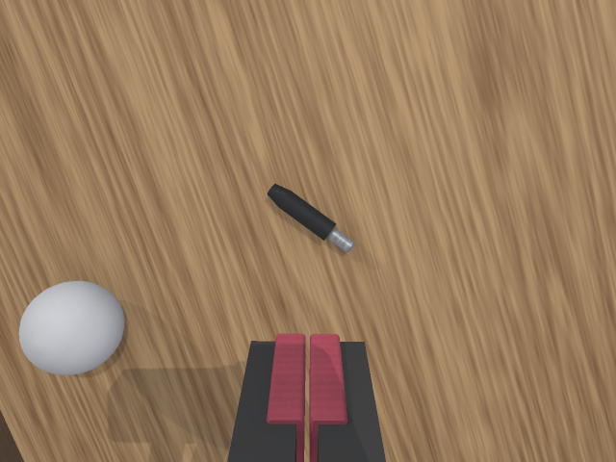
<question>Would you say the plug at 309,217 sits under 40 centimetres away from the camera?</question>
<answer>Yes</answer>
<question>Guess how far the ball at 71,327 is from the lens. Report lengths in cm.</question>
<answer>About 16.5 centimetres from the camera.</answer>
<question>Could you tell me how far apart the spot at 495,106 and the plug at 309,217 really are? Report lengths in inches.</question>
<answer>Around 3.2 inches.</answer>
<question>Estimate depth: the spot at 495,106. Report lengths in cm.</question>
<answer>I'd estimate 16.0 centimetres.</answer>
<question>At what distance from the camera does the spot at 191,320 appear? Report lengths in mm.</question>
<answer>That's 196 millimetres.</answer>
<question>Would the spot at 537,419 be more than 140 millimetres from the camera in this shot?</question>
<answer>Yes</answer>
